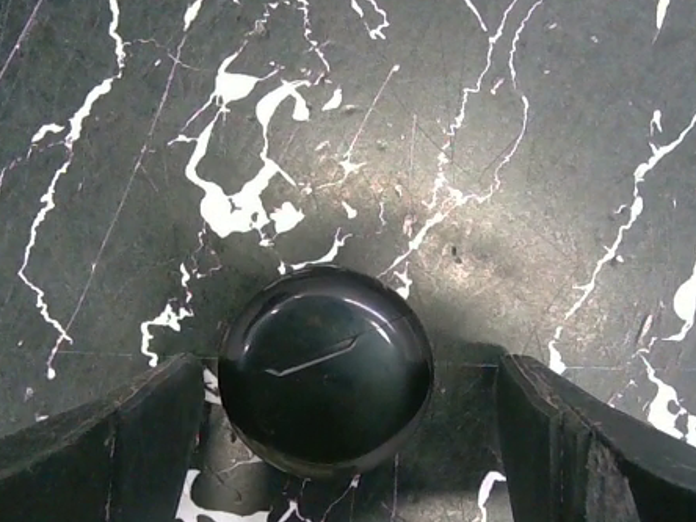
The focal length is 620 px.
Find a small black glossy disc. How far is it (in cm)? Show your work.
Pixel: (326, 356)
Edges: (266, 460), (383, 284)
Apparent span = √((383 - 266)² + (460 - 284)²) = 211 px
Physical span ≈ 4.7 cm
Depth = focal length × physical span / apparent span = 620 × 4.7 / 211 = 13.8 cm
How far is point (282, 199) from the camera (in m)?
0.15
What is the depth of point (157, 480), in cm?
11.4
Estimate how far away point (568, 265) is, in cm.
15.7
